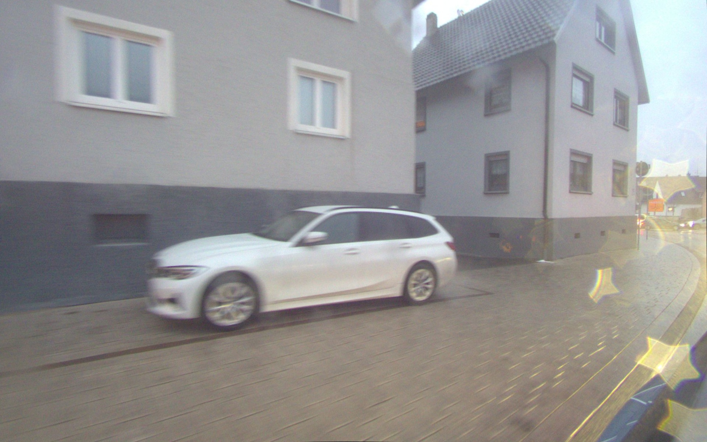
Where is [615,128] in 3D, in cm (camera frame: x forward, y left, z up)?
(1455, -1064, 338)

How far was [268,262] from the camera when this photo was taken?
4341 mm

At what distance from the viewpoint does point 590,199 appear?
42.9 feet

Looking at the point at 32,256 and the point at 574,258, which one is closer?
the point at 32,256

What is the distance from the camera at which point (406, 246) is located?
5419mm

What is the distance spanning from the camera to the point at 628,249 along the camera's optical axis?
14.5 metres

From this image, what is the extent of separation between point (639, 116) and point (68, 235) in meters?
20.6

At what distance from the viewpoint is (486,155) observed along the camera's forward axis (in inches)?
532

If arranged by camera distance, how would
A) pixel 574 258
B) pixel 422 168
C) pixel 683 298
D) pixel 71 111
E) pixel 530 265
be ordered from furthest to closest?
pixel 422 168 → pixel 574 258 → pixel 530 265 → pixel 683 298 → pixel 71 111

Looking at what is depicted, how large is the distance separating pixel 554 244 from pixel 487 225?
240 cm

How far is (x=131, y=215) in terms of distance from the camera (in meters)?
5.53

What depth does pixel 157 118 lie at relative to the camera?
563 cm

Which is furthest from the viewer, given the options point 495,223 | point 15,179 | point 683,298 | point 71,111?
point 495,223

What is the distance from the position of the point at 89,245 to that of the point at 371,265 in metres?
4.00

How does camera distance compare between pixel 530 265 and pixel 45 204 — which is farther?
pixel 530 265

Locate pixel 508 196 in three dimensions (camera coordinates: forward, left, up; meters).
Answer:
(12.80, -5.59, 0.69)

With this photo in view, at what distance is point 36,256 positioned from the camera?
4.87m

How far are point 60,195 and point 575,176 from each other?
14.3m

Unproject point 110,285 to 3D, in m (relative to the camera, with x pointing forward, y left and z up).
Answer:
(5.29, 3.45, -0.95)

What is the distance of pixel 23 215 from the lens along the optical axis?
15.8 ft

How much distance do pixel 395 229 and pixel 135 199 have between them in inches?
153

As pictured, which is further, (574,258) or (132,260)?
(574,258)

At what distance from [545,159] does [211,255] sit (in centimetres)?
1118
